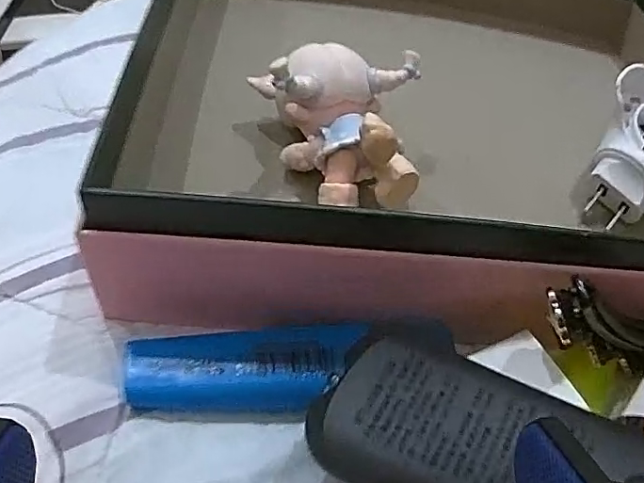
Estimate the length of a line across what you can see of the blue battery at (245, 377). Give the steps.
Physical span ≈ 2.5 cm
Edge pixels: (244, 330), (247, 415)
Span in the image = sqrt((247 - 244)^2 + (415 - 330)^2) = 85 px
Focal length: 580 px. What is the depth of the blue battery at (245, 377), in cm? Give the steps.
Distance = focal length * physical span / span in the image = 580 * 2.5 / 85 = 17.1 cm
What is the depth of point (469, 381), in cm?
13.7
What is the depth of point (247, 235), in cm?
15.4
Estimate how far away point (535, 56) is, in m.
0.301
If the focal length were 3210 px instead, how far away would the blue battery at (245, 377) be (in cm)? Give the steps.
Distance = focal length * physical span / span in the image = 3210 * 2.5 / 85 = 94.4 cm
